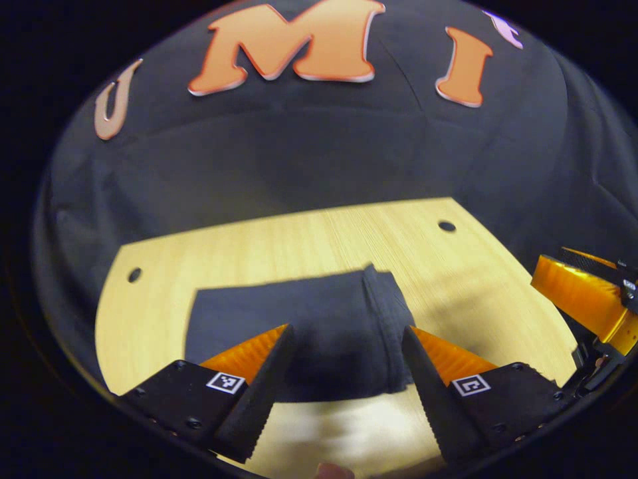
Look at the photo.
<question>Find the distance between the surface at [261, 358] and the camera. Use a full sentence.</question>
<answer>The camera is separated from the surface at [261, 358] by 8.9 centimetres.</answer>
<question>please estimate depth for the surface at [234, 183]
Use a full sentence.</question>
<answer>The distance between the lens and the surface at [234, 183] is 47.5 centimetres.</answer>
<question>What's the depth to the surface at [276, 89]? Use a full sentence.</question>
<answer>The surface at [276, 89] lies at roughly 32.2 centimetres from the camera.</answer>
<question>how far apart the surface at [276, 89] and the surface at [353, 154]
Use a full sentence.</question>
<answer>The straight-line distance between the surface at [276, 89] and the surface at [353, 154] is 25.2 centimetres.</answer>
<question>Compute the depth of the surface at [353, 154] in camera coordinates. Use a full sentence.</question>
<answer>From where the picture was taken, the surface at [353, 154] is about 46.3 centimetres away.</answer>
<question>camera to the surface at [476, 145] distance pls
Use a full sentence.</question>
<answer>The surface at [476, 145] has a depth from the camera of 44.4 centimetres.</answer>
